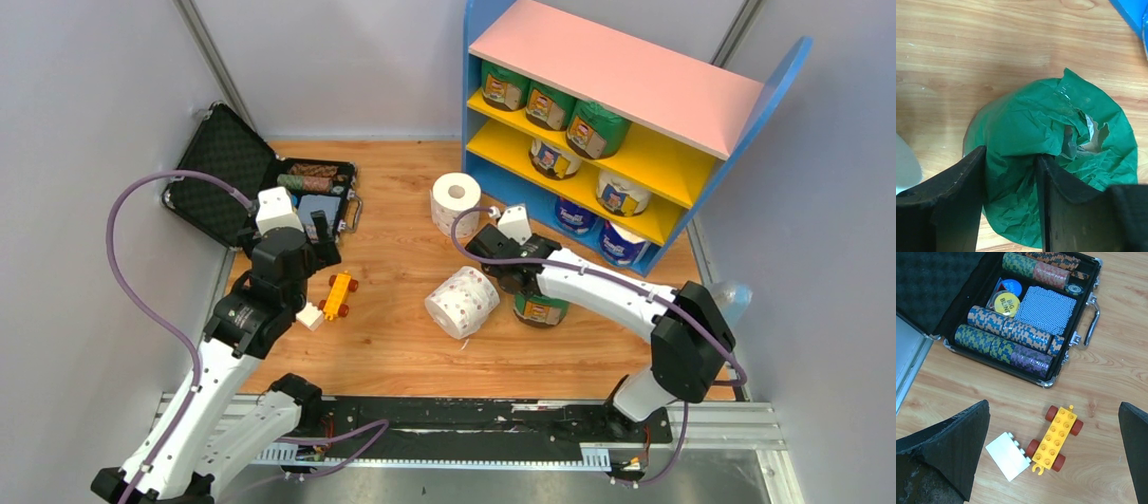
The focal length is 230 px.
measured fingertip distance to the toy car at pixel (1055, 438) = 22.3 centimeters
